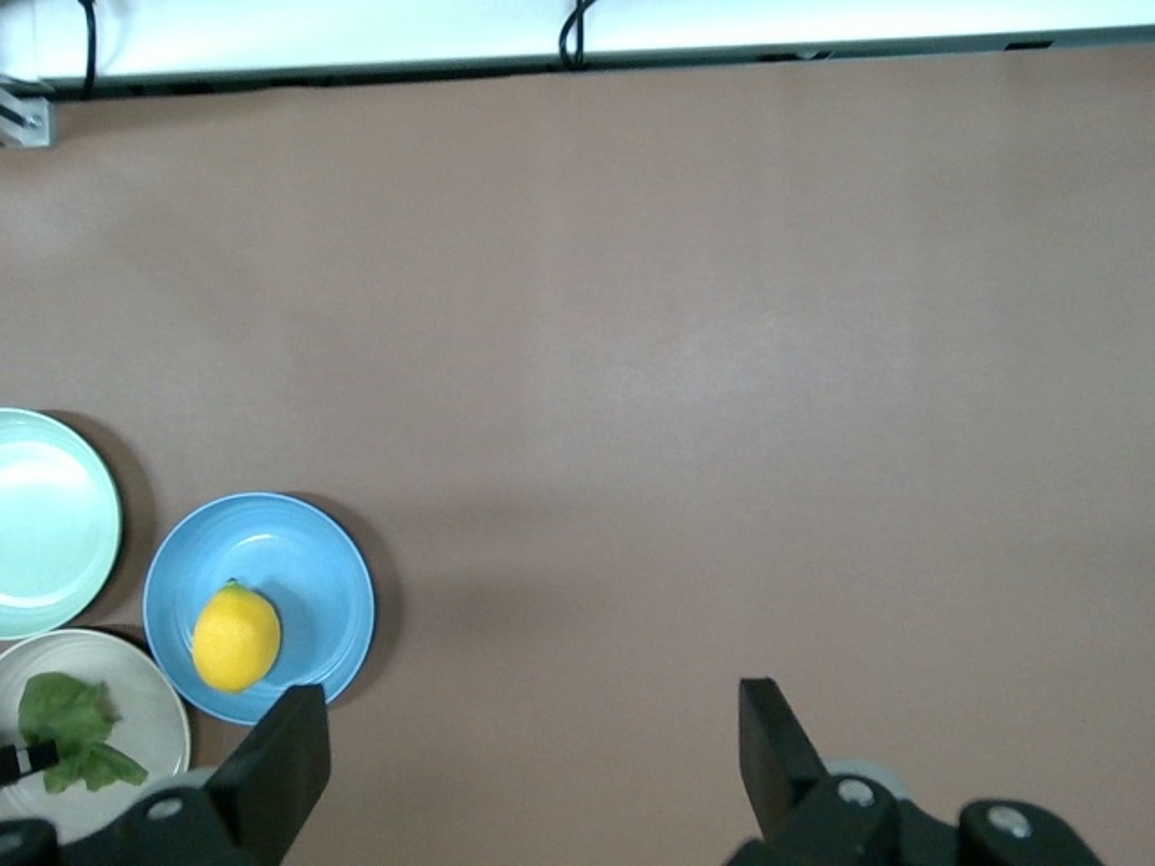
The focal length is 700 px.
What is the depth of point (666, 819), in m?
0.599
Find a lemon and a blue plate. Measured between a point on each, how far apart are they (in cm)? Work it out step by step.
Lemon: at (239, 623), depth ≈ 55.8 cm
Blue plate: at (275, 542), depth ≈ 60.7 cm
Gap in the image plane ≈ 5.9 cm
Depth gap = 60.7 - 55.8 = 4.9 cm
Straight-line distance = √(gap in the image plane² + depth gap²) = √(5.9² + 4.9²) = 7.7 cm
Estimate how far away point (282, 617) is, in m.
0.605
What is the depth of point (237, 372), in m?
0.616
